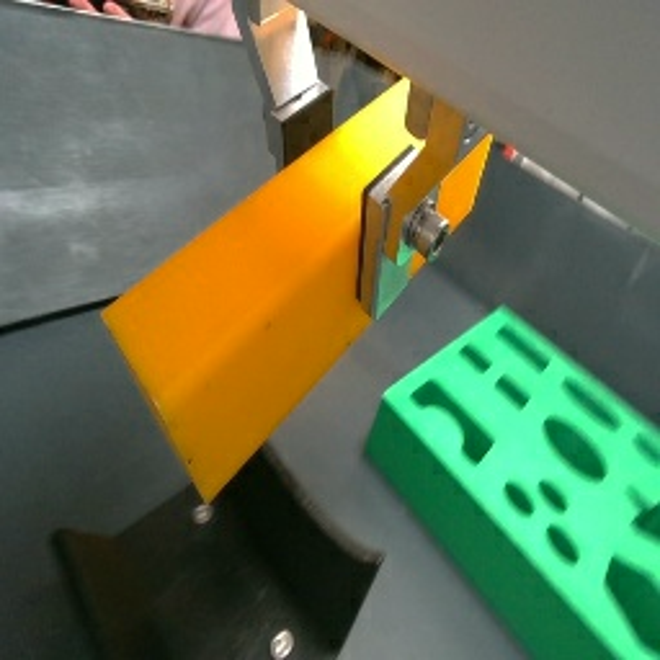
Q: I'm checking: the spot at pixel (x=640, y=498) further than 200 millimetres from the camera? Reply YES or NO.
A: YES
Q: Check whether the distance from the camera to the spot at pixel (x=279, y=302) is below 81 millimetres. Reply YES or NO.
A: NO
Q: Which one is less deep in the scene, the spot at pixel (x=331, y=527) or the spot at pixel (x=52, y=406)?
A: The spot at pixel (x=331, y=527) is closest.
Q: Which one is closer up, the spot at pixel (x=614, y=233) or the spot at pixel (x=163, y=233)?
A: The closer one is the spot at pixel (x=163, y=233).
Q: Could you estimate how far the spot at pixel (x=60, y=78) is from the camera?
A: It's roughly 358 millimetres from the lens.
